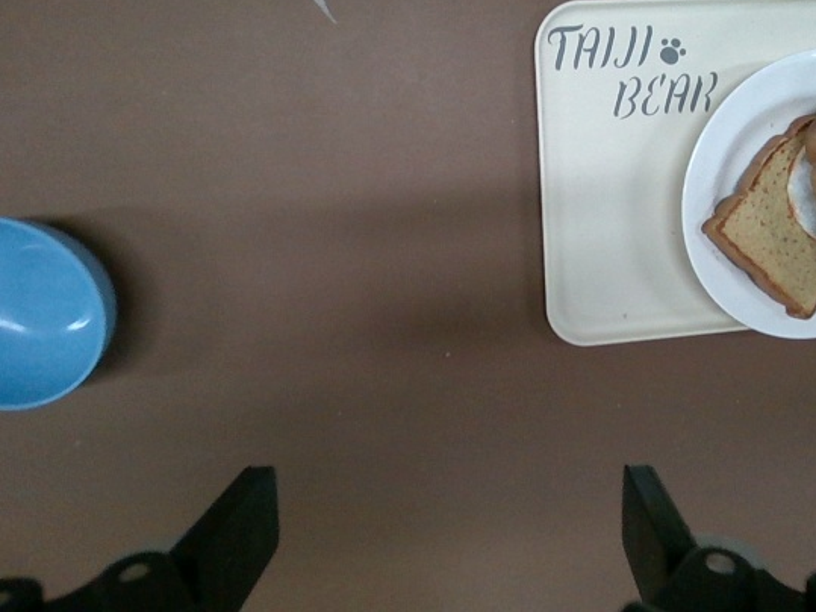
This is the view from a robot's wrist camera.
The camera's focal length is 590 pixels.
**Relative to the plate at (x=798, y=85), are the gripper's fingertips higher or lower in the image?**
The gripper's fingertips are lower in the image.

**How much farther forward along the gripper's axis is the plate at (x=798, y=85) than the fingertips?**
Approximately 28.7 centimetres.

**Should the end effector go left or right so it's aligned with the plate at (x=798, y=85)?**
Right, as far as I can tell.

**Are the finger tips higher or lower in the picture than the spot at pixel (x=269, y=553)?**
In the picture, the finger tips appear higher than the spot at pixel (x=269, y=553).

